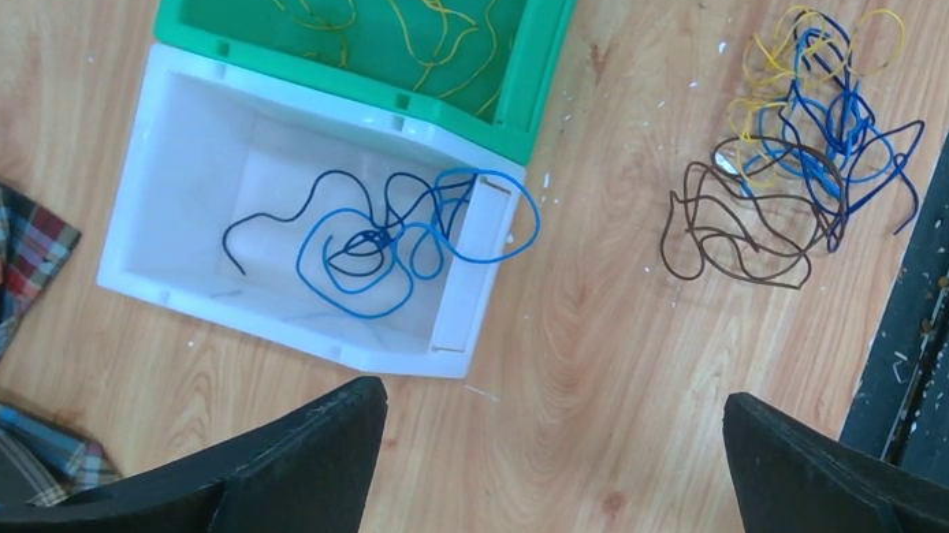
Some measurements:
[request] How far ahead along the tool axis is the green plastic bin seen at [289, 34] from the TCP? Roughly is fine.
[reply] 10 in
[request] how far left or right do the fingers have to go to be in line with the green plastic bin seen at [289, 34]
Roughly is fine.
[reply] left 6 in
[request] From where this photo was taken, how far away is the white plastic bin seen at [239, 134]? Roughly is fine.
[reply] 13 in
